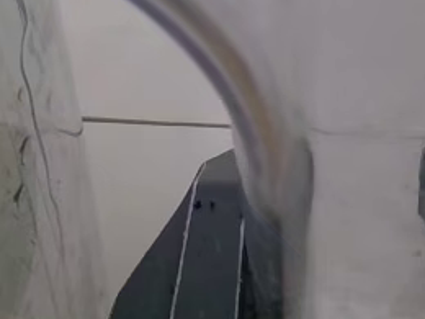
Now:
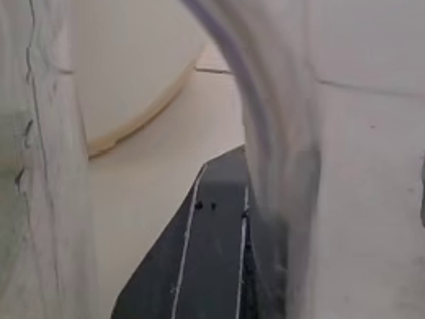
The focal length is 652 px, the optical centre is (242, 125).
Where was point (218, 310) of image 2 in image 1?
on the gripper
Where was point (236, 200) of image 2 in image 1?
on the gripper
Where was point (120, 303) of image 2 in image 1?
on the gripper
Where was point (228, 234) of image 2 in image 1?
on the gripper
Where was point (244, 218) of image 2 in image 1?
on the gripper
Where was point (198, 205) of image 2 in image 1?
on the gripper
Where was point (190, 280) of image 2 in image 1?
on the gripper
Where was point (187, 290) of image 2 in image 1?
on the gripper
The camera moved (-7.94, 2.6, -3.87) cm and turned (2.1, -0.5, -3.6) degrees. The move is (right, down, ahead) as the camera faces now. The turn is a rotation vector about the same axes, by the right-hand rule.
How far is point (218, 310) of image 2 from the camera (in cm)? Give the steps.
Match in image 1: it moves with the camera, so can't triangulate
Depth by eye ≈ 6.2 cm
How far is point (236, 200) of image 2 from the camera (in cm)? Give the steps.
Match in image 1: it moves with the camera, so can't triangulate
Depth by eye ≈ 7.1 cm
